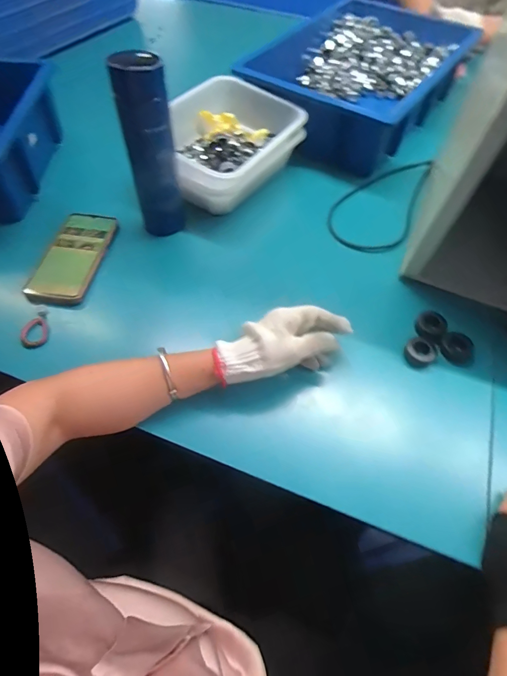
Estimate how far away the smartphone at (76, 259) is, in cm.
57.2
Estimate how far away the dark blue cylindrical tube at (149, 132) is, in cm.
53.1
